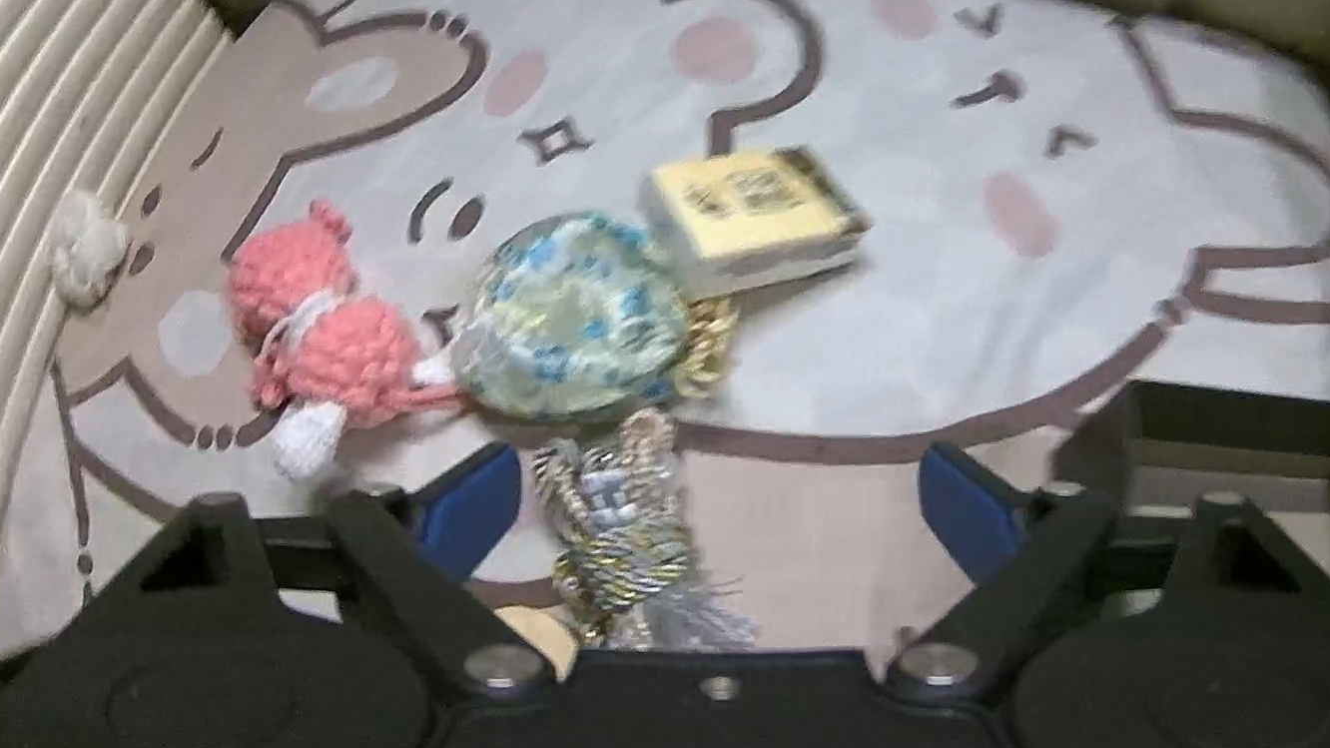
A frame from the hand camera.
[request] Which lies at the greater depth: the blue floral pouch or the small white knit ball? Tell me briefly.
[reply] My answer is the small white knit ball.
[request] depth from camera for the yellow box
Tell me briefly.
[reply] 267 mm from the camera.
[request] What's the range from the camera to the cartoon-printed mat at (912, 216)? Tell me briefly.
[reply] Looks like 309 mm.
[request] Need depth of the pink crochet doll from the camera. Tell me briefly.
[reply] About 244 mm.
